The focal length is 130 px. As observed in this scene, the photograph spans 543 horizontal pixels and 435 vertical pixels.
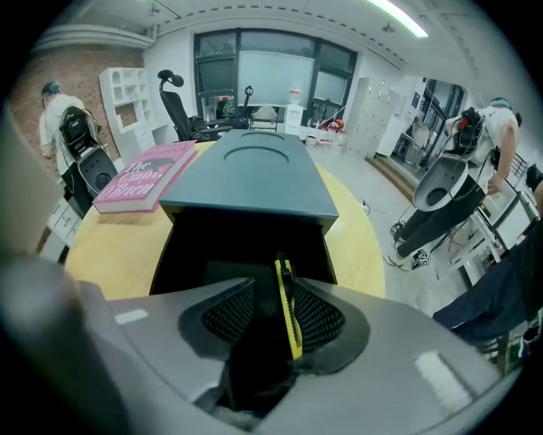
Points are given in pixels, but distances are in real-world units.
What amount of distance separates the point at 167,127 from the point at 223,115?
1.269 metres

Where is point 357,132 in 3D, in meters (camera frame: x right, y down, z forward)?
(1.801, -1.763, 2.176)

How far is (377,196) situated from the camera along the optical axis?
155.9cm

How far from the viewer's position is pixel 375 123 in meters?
1.968

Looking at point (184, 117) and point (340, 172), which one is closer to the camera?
point (184, 117)

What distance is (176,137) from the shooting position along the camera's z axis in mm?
2184

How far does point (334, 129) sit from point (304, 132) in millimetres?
740

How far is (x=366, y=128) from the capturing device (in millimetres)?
2081

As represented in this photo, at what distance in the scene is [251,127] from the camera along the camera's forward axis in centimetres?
198.3

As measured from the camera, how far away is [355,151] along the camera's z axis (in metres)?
2.488

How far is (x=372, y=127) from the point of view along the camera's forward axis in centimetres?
203.4

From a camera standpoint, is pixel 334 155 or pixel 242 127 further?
pixel 334 155

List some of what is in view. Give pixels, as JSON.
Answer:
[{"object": "yellow strip", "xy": [288, 314]}]

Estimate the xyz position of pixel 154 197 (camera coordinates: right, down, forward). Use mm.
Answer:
(-186, -28, 157)

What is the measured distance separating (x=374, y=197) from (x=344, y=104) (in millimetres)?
2496

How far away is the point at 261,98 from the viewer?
220.5 centimetres

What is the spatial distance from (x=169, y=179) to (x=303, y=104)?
11.021 ft

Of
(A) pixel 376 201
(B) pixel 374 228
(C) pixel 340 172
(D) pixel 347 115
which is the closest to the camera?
(B) pixel 374 228
